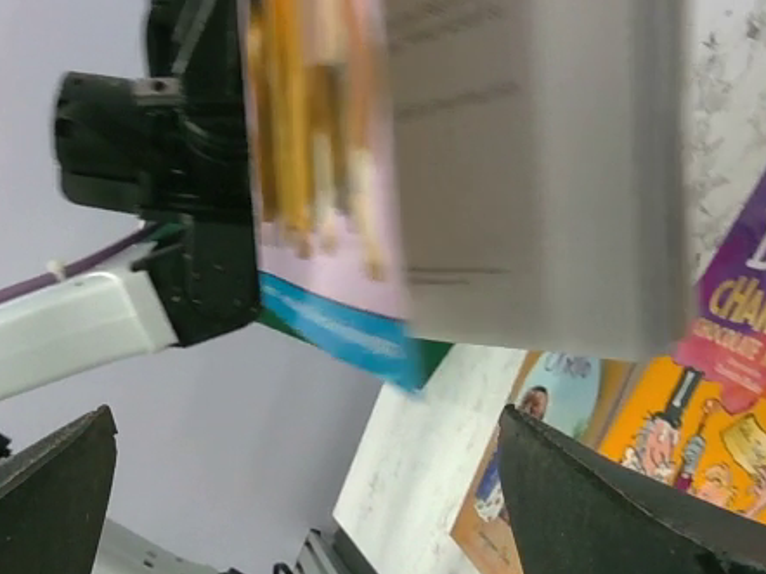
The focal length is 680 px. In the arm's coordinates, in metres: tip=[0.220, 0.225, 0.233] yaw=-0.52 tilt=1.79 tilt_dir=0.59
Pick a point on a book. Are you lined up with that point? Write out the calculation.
Book: at (735, 417)
Going straight down, the gripper lands: right of the picture
Error right in the picture ≈ 0.025 m, after correcting for the viewing angle (in raw pixels, the point is left of the landing spot)
Error up in the picture ≈ 0.123 m
Picture right, in the arm's axes = (cos(yaw), sin(yaw)) = (cos(-0.52), sin(-0.52)) = (0.868, -0.497)
Picture up, in the arm's axes = (-sin(yaw), cos(yaw)) = (0.497, 0.868)
Move = error right × picture right + error up × picture up = 0.025 × (0.868, -0.497) + 0.123 × (0.497, 0.868) = (0.083, 0.094) m
Target = tip + move = (0.220, 0.225) + (0.083, 0.094) = (0.303, 0.319) m
Length of the move = √(0.083² + 0.094²) = 0.125 m
Lined up (within 0.02 m)? 0.125 ≥ 0.02, so no
